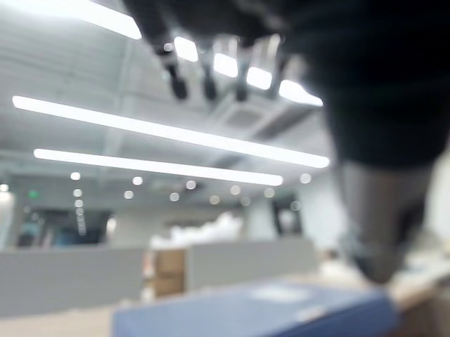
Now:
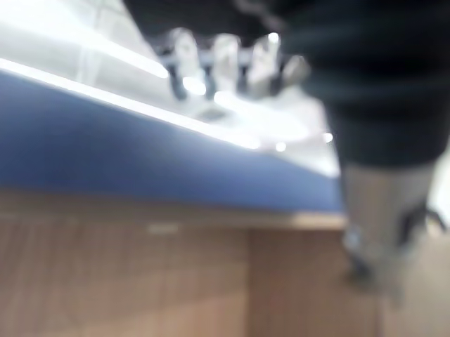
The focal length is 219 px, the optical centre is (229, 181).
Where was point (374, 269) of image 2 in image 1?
moved
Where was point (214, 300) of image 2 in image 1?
out of view
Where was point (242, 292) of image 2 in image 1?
out of view
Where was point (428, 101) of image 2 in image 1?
on the gripper
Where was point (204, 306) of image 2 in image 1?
out of view
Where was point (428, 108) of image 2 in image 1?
on the gripper
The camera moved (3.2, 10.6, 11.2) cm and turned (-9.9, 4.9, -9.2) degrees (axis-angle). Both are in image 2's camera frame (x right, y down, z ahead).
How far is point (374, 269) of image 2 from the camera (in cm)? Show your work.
In image 1: it moved, so can't triangulate
Estimated depth ≈ 13.7 cm
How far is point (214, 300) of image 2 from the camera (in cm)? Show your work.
In image 1: out of view, so can't triangulate
Estimated depth ≈ 52.2 cm
